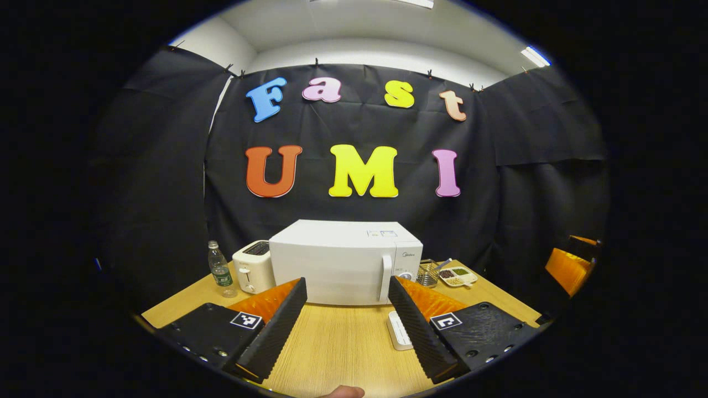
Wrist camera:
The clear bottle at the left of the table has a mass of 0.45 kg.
Please tell me the depth of the point seen at (x=397, y=330) as seen from the camera. Use millimetres.
280
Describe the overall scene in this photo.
A fisheye view looks past two black gripper jaws with orange parts toward a table holding several kitchen items, including a white appliance with a handle. Black fabric hangs behind it, decorated with large colourful letters. A fingertip shows at the bottom edge.
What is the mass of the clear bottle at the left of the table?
The clear bottle has a mass of 0.45 kg.
The divided snack dish seen at (x=458, y=276) nearer to the lens than the toaster seen at (x=251, y=271)?
no
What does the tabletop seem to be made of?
The tabletop seems to be made of light-coloured wood.
please estimate depth for the white microwave seen at (x=343, y=260)
Use millimetres.
405
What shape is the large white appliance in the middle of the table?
Box-shaped, like a rectangular block
